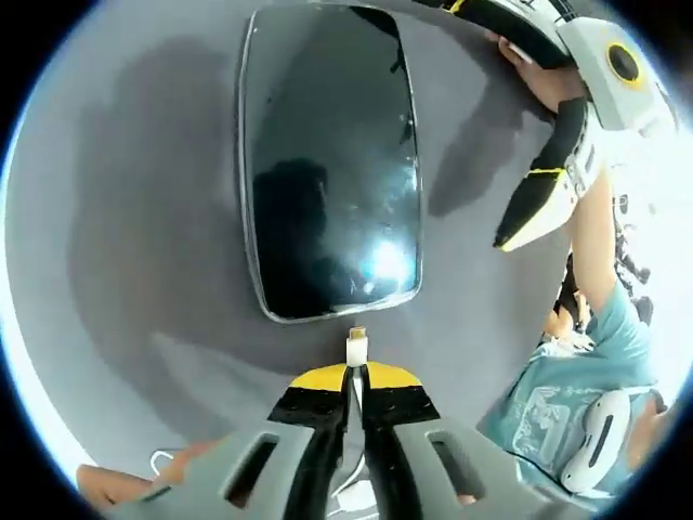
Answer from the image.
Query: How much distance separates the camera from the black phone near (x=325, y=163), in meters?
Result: around 0.077 m
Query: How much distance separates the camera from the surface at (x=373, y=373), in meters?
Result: around 0.091 m
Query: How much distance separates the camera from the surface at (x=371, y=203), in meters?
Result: around 0.086 m
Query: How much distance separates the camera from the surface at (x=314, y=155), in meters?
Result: around 0.075 m
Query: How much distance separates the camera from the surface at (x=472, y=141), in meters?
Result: around 0.092 m
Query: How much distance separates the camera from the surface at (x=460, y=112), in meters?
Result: around 0.087 m
